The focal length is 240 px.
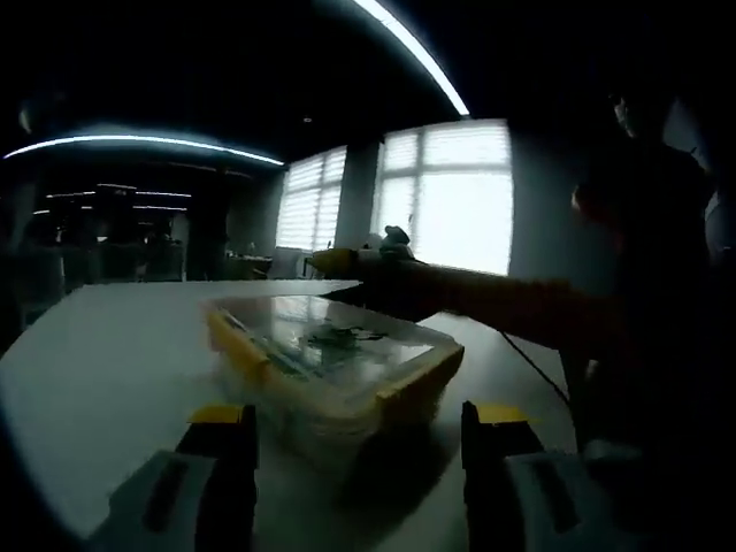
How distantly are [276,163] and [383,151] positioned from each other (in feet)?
8.554

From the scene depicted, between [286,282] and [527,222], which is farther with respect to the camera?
[527,222]

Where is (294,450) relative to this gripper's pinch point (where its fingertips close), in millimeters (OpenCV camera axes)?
(-52, 74, 32)

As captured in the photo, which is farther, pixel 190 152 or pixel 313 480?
pixel 190 152

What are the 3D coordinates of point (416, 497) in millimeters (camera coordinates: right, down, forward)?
(36, 142, 121)

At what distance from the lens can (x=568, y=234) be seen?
1573mm

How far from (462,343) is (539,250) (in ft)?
6.477

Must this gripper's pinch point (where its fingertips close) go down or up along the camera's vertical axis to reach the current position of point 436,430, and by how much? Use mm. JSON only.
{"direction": "down", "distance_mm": 85}

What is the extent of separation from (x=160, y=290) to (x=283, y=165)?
4.711 meters

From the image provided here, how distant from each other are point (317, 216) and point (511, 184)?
2905 mm

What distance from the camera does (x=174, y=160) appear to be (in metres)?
3.219

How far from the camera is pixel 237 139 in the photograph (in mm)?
3346

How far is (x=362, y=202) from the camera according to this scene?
3.146 metres

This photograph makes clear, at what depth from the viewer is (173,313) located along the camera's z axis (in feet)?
1.370

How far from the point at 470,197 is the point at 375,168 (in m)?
1.387

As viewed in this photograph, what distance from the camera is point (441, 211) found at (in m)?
2.462

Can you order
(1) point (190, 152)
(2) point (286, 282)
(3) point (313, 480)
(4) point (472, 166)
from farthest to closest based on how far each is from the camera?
1. (1) point (190, 152)
2. (4) point (472, 166)
3. (2) point (286, 282)
4. (3) point (313, 480)

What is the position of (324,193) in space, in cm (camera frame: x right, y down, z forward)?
(-64.7, -158.3, 369.1)

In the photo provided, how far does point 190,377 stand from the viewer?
220 millimetres

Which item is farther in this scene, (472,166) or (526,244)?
(472,166)

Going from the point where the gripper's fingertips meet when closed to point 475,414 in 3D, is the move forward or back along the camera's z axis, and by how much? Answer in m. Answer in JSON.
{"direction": "back", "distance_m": 0.041}

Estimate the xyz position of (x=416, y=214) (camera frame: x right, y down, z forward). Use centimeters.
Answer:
(59.6, -88.4, 265.6)

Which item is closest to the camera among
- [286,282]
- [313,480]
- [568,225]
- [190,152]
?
[313,480]

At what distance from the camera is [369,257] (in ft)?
0.996

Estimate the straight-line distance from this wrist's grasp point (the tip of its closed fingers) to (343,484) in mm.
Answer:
85

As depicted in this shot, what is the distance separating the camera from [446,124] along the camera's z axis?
2292 millimetres

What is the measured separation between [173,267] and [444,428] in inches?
113.14
